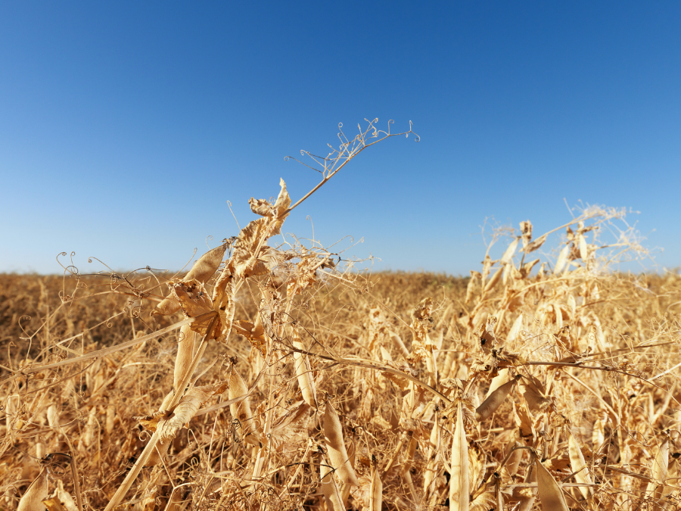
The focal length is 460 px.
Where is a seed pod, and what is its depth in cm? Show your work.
Position in the image: (431, 457)
Opposite edges: (426, 497), (437, 415)
Span in pixels = √((437 - 426)² + (497 - 415)²) = 83 px
Actual span ≈ 5.9 cm
Depth = focal length · actual span / span in pixels = 460 · 5.9 / 83 = 32.7 cm
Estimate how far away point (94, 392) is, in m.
0.465
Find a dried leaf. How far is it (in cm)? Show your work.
Position in the image: (188, 409)
Opposite edges: (159, 436), (225, 381)
Span in pixels = √((225 - 159)² + (436 - 381)²) = 86 px
Actual span ≈ 4.6 cm
Depth = focal length · actual span / span in pixels = 460 · 4.6 / 86 = 24.6 cm
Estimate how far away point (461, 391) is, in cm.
25.5
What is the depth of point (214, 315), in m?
0.251
